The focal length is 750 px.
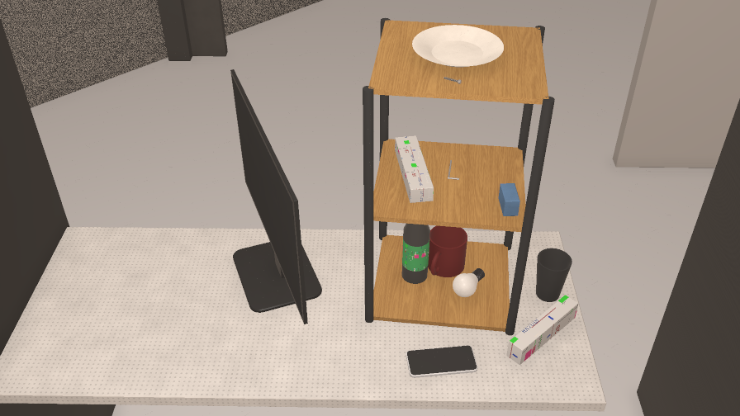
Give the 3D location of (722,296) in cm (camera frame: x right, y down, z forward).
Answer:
(81.6, 20.6, 173.5)

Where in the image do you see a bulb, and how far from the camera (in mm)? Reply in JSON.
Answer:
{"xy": [467, 282], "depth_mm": 1666}

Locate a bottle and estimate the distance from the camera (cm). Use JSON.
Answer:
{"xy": [415, 252], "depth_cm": 167.3}

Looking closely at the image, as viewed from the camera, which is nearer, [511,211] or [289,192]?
[289,192]

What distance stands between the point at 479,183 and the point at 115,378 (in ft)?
2.794

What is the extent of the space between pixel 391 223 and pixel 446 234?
1.171m

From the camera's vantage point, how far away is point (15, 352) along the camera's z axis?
1591 mm

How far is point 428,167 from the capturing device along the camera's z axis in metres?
1.602

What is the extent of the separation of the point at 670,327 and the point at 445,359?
82.0cm

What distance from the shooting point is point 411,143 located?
1614mm

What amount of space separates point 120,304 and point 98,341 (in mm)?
112

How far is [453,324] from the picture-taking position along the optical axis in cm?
163.9

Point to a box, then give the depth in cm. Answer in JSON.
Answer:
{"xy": [414, 169], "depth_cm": 153.8}

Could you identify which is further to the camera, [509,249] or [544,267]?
[509,249]

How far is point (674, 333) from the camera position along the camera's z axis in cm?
201.6

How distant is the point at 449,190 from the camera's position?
5.055 ft

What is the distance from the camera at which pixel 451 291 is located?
5.621ft

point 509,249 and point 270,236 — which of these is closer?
point 270,236

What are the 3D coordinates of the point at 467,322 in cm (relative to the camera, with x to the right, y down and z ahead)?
(21.3, 25.1, 164.0)

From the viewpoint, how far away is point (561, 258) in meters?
1.687
